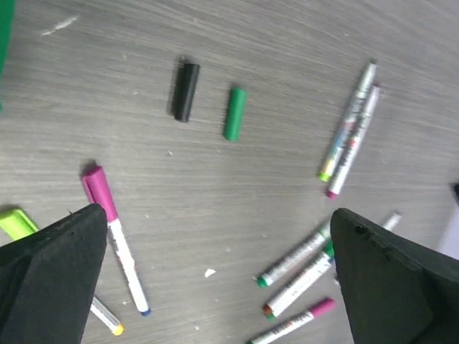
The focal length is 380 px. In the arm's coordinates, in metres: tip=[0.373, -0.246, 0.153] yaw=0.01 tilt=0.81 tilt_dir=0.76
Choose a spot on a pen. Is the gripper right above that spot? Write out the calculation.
Pen: at (94, 179)
Spot straight below the gripper: (95, 140)
Offset right in the picture ~ -0.007 m
Offset up in the picture ~ -0.023 m
Picture right, in the arm's axes = (cos(yaw), sin(yaw)) = (cos(0.01), sin(0.01)) = (1.000, 0.010)
Picture up, in the arm's axes = (-sin(yaw), cos(yaw)) = (-0.010, 1.000)
Move = offset right * picture right + offset up * picture up = -0.007 * (1.000, 0.010) + (-0.023) * (-0.010, 1.000) = (-0.007, -0.023) m
New position = tip + move = (0.373, -0.246) + (-0.007, -0.023) = (0.366, -0.269) m
Distance to move = sqrt((-0.007)**2 + (-0.023)**2) = 0.024 m
Lined up (within 0.02 m)? 0.024 >= 0.02, so no
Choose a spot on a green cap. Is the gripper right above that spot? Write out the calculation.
Green cap: at (237, 101)
Spot straight below the gripper: (95, 140)
Offset right in the picture ~ 0.109 m
Offset up in the picture ~ 0.016 m
Picture right, in the arm's axes = (cos(yaw), sin(yaw)) = (cos(0.01), sin(0.01)) = (1.000, 0.010)
Picture up, in the arm's axes = (-sin(yaw), cos(yaw)) = (-0.010, 1.000)
Move = offset right * picture right + offset up * picture up = 0.109 * (1.000, 0.010) + 0.016 * (-0.010, 1.000) = (0.109, 0.017) m
New position = tip + move = (0.373, -0.246) + (0.109, 0.017) = (0.482, -0.229) m
Distance to move = sqrt(0.109**2 + 0.017**2) = 0.110 m
Lined up (within 0.02 m)? 0.110 >= 0.02, so no
